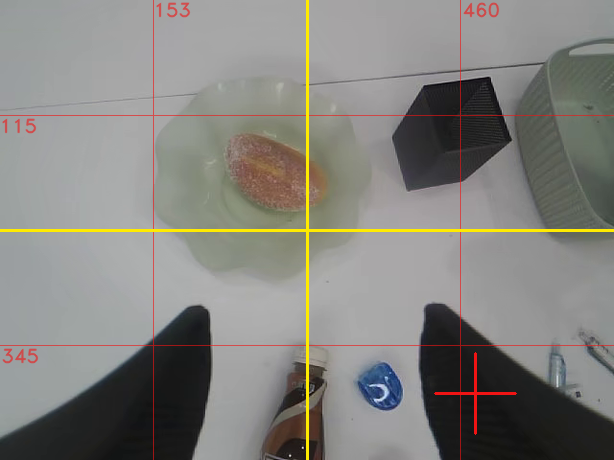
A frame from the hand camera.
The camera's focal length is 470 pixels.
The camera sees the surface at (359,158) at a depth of 492 mm.
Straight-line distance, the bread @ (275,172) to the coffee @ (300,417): 227 mm.
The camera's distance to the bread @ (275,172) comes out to 465 mm.
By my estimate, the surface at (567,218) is 495 mm from the camera.
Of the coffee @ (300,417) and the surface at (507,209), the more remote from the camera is the surface at (507,209).
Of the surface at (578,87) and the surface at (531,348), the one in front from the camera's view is the surface at (531,348).
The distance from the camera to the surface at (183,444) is 98 mm.
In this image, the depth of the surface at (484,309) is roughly 510 mm.
